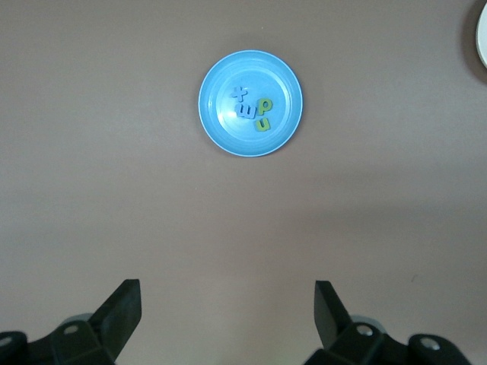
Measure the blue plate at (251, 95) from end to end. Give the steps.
True size ≈ 19.8 cm
Edge pixels: (250, 50), (250, 156)
Apparent size = 156 − 50 = 106 px
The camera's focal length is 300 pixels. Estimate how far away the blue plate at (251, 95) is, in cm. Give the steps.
Depth = focal length × true size ÷ apparent size = 300 × 19.8 ÷ 106 = 56.0 cm
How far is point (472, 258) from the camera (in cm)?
60.9
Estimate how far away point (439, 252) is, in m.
0.61
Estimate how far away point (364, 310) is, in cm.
63.5
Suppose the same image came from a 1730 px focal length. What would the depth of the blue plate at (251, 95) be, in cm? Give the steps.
Depth = focal length × true size ÷ apparent size = 1730 × 19.8 ÷ 106 = 323.2 cm
